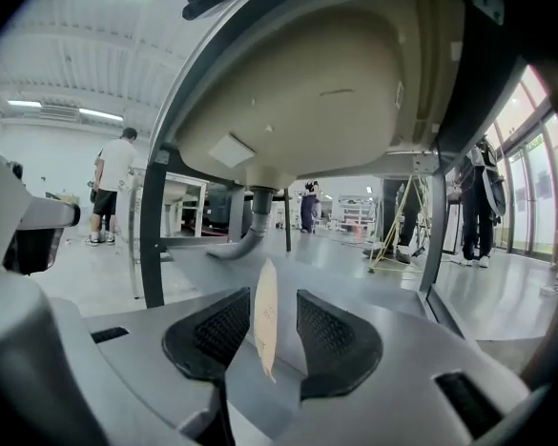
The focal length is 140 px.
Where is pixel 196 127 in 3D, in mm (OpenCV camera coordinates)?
(-127, -148, 177)

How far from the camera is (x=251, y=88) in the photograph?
4.36 inches

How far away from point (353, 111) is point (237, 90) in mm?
125

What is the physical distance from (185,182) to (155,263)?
23.87 inches

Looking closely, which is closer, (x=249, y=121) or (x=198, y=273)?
(x=249, y=121)

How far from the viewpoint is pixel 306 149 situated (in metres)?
0.20

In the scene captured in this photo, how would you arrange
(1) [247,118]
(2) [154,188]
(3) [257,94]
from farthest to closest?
1. (2) [154,188]
2. (1) [247,118]
3. (3) [257,94]

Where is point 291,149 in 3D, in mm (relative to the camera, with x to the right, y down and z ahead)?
(20, -112, 204)

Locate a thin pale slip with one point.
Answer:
(265,319)

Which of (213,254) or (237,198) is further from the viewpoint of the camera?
(237,198)

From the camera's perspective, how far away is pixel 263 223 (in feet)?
0.92

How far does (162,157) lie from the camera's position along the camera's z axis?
1.119 ft

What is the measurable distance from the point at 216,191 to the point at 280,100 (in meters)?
1.32

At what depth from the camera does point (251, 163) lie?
25.0 centimetres

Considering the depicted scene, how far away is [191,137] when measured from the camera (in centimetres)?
20.6

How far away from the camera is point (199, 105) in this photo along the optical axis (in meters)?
0.13

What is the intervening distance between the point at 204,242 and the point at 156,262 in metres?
0.18

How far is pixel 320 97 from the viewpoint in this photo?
0.11 metres
